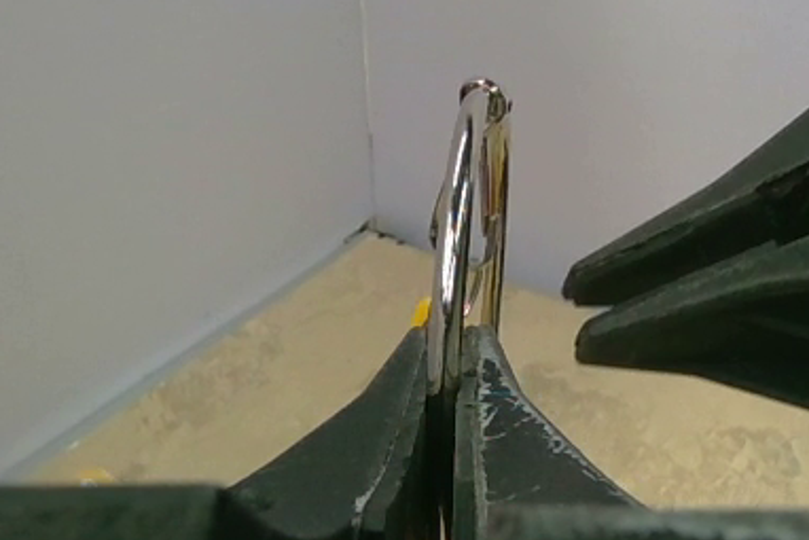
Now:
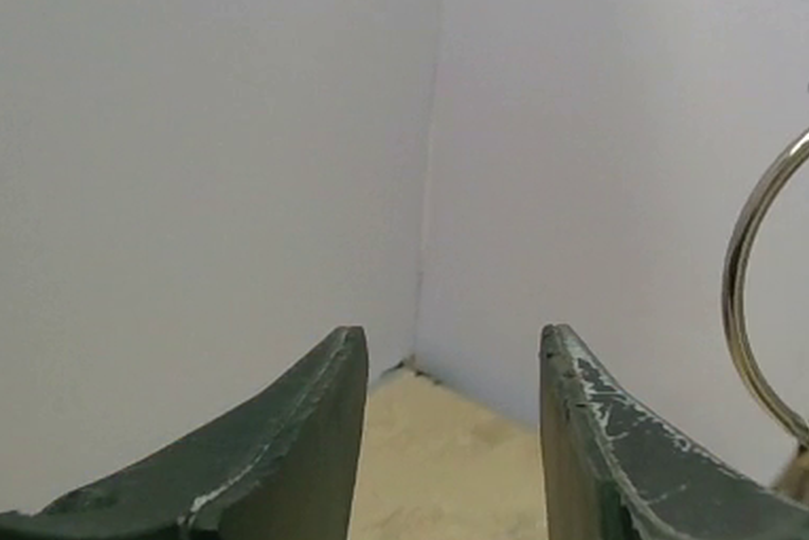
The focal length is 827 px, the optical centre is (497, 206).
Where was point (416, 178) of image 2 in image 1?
[351, 37]
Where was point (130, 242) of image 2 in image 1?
[52, 138]
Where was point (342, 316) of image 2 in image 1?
[294, 188]
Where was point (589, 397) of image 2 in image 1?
on the gripper
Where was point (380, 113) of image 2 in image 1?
out of view
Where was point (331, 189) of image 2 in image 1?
[261, 58]
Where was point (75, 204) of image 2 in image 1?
out of view
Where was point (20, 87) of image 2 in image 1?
out of view
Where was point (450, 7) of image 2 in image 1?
out of view
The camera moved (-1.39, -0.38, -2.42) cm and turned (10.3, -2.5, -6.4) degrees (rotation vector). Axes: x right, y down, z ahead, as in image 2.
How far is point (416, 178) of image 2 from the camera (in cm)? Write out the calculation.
In image 1: (351, 37)
Lens distortion: small
Without the rotation = (351, 37) rotated by (-10.3, 2.5, 6.4) degrees = (402, 176)
Parallax in x = 402 - 416 = -14 px
Pixels from centre = 402 - 497 = -95 px
Depth = (focal length * move right - pixels from centre * move ahead) / parallax = (827 * (-1.39) - (-95) * (-2.42)) / (-14) = (-1149.53 - 229.9) / (-14) = -1379.43 / (-14) = 98.5 cm
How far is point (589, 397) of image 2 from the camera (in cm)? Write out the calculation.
In image 1: it moves with the camera, so can't triangulate
Depth by eye ~ 10.6 cm
